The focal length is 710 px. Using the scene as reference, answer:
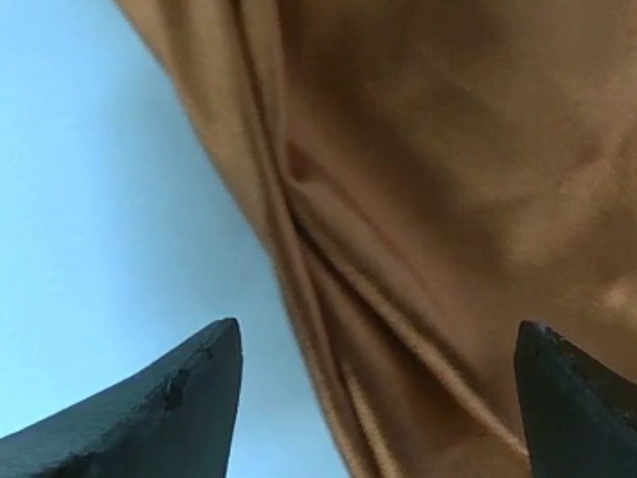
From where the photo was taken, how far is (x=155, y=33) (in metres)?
0.149

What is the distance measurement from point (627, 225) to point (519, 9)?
0.193 feet

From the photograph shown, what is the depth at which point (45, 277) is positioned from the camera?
0.168m

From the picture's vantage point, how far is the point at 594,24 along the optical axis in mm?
151

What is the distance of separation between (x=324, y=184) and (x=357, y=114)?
0.057 feet

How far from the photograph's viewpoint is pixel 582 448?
3.89 inches

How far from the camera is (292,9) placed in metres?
0.149

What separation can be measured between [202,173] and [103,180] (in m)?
0.022

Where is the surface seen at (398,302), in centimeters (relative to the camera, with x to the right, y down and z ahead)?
(1.9, 1.5, 16.2)

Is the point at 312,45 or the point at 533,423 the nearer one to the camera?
the point at 533,423

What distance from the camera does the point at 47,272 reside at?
16.8 cm

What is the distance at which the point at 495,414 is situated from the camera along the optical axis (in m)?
0.171

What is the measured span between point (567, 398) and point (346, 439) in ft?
0.241

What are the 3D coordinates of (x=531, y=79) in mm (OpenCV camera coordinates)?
(47, -35, 154)

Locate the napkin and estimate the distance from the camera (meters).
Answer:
(519,90), 0.155 meters

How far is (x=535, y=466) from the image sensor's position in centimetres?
13.0

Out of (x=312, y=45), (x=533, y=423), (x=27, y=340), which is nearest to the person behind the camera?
(x=533, y=423)

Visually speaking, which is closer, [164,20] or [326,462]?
[164,20]
